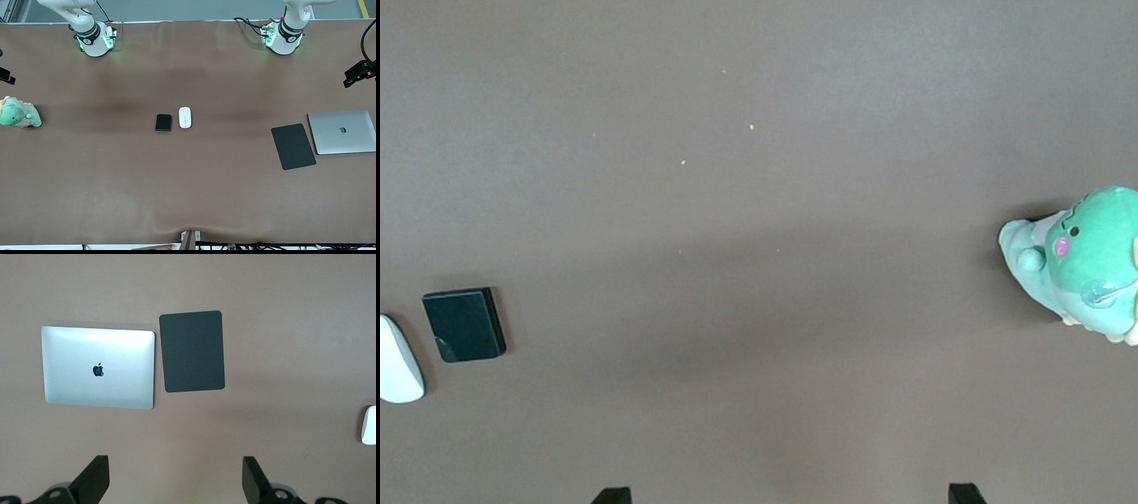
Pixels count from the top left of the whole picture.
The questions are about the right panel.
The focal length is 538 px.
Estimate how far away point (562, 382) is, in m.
0.648
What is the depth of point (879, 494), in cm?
68.3
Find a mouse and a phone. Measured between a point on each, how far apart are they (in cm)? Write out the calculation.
Mouse: at (398, 359), depth ≈ 62.7 cm
Phone: at (465, 326), depth ≈ 61.1 cm
Offset across the image ≈ 9.9 cm
Depth offset = 62.7 - 61.1 = 1.6 cm
Distance = √(offset across the image² + depth offset²) = √(9.9² + 1.6²) = 10.0 cm
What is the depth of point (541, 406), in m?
0.658
